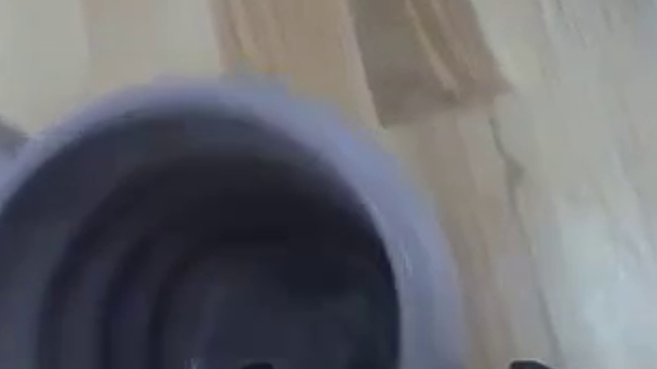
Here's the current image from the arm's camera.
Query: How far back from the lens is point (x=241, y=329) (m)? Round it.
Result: 0.20
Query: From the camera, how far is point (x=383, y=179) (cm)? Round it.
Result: 10
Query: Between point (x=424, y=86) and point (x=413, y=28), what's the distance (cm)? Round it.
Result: 2
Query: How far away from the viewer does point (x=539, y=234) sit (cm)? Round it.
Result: 20
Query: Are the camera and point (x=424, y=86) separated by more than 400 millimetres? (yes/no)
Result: no
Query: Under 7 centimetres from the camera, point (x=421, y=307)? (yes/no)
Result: no
